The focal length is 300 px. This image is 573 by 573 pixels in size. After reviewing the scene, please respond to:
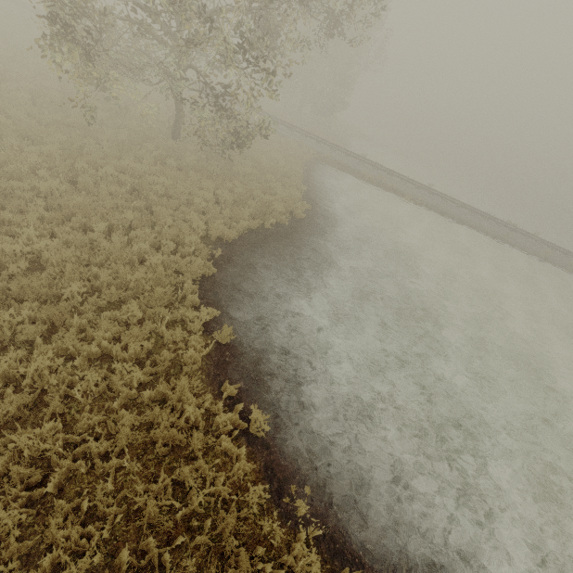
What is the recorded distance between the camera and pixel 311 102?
1289 inches

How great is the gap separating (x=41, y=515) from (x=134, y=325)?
10.9 ft

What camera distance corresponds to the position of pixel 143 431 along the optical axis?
5.21 metres

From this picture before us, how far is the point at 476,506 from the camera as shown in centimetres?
664

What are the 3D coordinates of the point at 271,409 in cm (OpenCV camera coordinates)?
(-33, 266, 646)

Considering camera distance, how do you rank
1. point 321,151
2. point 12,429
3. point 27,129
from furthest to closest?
point 321,151 → point 27,129 → point 12,429

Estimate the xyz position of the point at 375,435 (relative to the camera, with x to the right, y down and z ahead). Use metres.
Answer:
(2.09, 3.50, 7.01)

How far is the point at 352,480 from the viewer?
5983 millimetres

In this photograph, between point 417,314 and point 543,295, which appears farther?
point 543,295

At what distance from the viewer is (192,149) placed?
15104 millimetres

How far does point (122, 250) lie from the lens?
25.4ft

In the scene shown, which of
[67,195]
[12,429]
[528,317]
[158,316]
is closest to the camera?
[12,429]

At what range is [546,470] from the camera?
27.3 ft

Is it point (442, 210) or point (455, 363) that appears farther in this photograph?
point (442, 210)

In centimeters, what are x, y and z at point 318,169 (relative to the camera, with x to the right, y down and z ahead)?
(247, -902, 2272)

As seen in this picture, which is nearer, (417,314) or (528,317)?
(417,314)

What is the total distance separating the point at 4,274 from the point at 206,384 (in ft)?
15.8

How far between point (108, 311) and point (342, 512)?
6335 millimetres

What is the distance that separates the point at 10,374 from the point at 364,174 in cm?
2588

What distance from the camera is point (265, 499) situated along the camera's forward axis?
5.10 m

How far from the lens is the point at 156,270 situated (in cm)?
801

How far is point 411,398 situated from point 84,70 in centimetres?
1478
